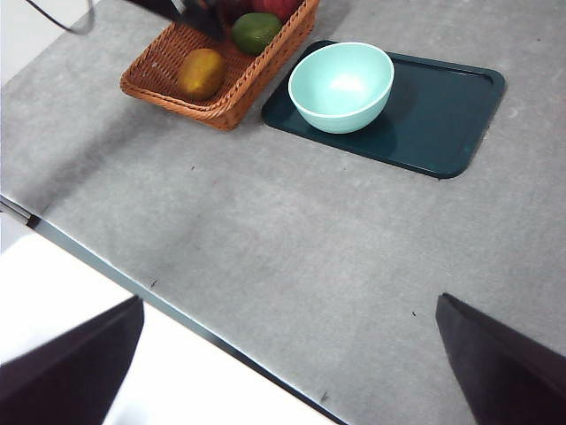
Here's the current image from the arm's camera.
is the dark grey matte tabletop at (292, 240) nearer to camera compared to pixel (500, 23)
Yes.
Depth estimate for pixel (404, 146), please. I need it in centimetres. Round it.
The depth is 45 cm.
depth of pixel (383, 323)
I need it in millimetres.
362 mm.
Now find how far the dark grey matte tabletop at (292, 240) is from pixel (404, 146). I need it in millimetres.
I'd say 167 mm.
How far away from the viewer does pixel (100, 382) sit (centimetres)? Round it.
Close to 10 cm.
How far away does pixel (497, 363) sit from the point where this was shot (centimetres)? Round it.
It's about 9 cm away.
